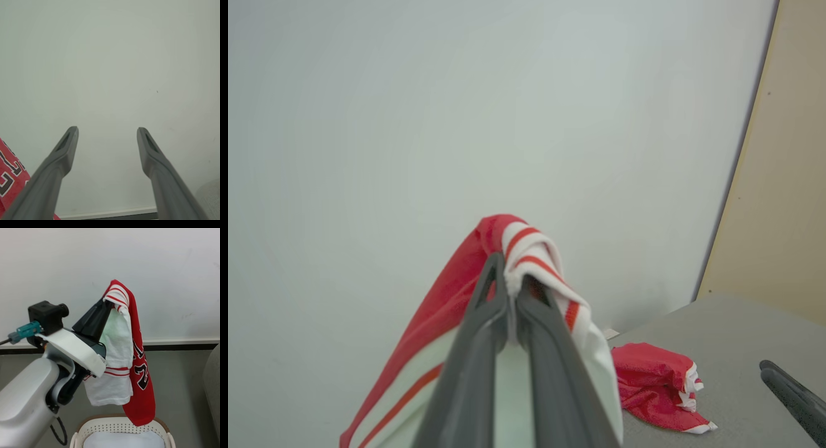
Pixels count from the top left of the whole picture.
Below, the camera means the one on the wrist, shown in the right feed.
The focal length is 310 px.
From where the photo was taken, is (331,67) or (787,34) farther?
(787,34)

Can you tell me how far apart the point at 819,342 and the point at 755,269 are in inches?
25.62

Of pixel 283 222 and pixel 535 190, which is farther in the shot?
pixel 535 190

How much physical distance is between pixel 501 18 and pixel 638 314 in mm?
1166

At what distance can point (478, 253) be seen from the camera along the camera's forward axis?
13.0 cm

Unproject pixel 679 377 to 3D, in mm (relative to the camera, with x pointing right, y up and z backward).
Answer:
(252, -255, -499)

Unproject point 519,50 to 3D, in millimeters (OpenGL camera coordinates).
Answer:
(-16, 369, -654)

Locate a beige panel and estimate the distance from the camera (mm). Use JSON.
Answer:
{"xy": [821, 186], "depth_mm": 1223}

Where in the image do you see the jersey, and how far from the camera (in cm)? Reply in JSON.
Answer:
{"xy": [535, 249], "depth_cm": 10.7}

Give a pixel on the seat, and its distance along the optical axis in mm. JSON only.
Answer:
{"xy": [759, 348], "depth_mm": 759}

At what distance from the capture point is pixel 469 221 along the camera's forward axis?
66.6cm

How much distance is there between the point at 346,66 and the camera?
45.4cm

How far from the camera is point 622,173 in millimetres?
999

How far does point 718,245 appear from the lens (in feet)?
4.985

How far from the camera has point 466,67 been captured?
58.5 centimetres

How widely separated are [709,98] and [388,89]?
1240mm

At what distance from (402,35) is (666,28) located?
0.840 m

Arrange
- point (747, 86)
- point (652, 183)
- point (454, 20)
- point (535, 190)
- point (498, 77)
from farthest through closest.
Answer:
point (747, 86) → point (652, 183) → point (535, 190) → point (498, 77) → point (454, 20)

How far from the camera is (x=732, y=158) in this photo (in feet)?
5.112

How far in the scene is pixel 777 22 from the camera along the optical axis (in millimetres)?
1301
